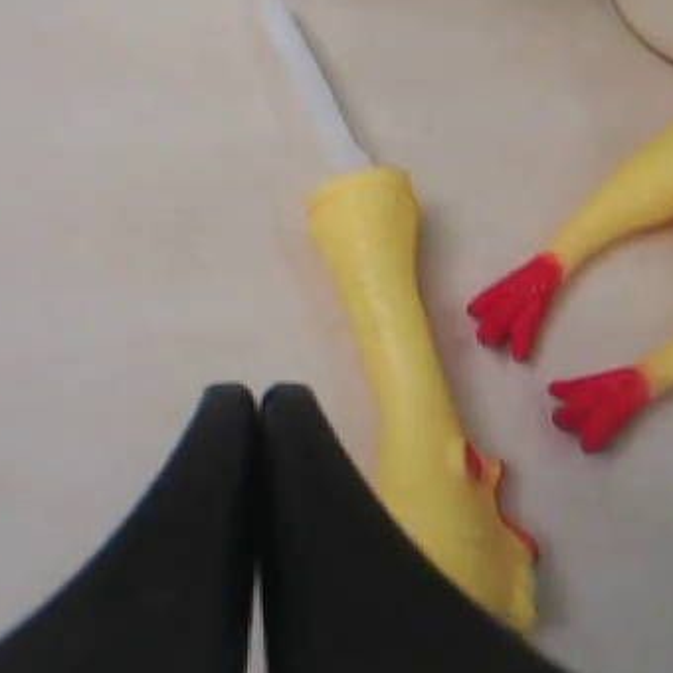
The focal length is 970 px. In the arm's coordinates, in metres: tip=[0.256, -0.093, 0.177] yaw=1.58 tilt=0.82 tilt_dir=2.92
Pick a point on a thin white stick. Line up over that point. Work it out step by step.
Thin white stick: pixel (347, 157)
Going straight down, the gripper lands at: (103, 570)
Offset right in the image ≈ 0.083 m
Offset up in the image ≈ 0.147 m
Image right, in the arm's axes = (cos(yaw), sin(yaw)) = (cos(1.58), sin(1.58)) = (-0.009, 1.000)
Image up, in the arm's axes = (-sin(yaw), cos(yaw)) = (-1.000, -0.009)
Move = offset right · image right + offset up · image up = 0.083 · (-0.009, 1.000) + 0.147 · (-1.000, -0.009) = (-0.148, 0.082) m
Goal = tip + move = (0.256, -0.093) + (-0.148, 0.082) = (0.108, -0.011) m
Length of the move = √((-0.148)² + 0.082²) = 0.169 m
Lined up before moving (within 0.02 m)? 0.169 ≥ 0.02, so no
